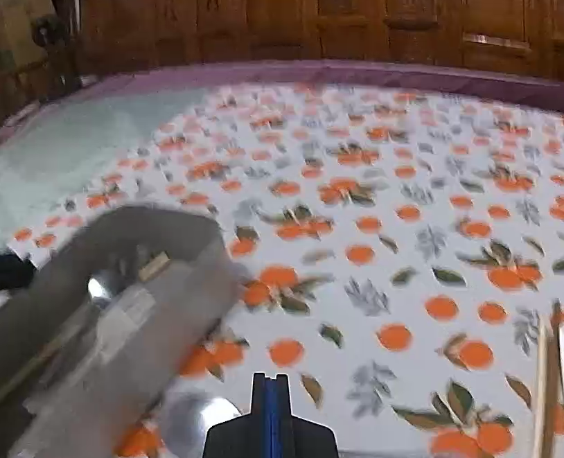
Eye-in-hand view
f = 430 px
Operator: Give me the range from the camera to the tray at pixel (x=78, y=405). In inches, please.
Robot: It's about 7.0 in away.
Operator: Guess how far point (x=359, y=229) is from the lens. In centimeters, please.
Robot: It's roughly 34.5 cm from the lens.
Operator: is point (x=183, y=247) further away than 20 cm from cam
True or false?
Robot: true
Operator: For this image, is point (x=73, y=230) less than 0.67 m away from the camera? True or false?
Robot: true
